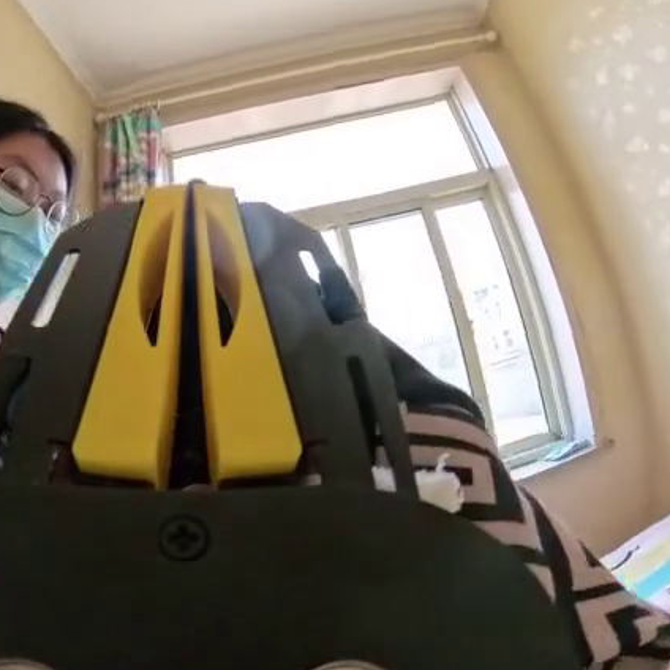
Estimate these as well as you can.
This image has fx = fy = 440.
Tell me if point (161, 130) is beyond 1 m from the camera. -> Yep.
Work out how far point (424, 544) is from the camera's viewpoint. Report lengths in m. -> About 0.06 m.
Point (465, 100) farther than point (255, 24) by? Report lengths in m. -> About 0.36 m.
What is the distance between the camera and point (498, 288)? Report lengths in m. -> About 2.09 m.
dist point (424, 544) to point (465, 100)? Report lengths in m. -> About 2.47 m.
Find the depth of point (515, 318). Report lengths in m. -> About 2.07 m.
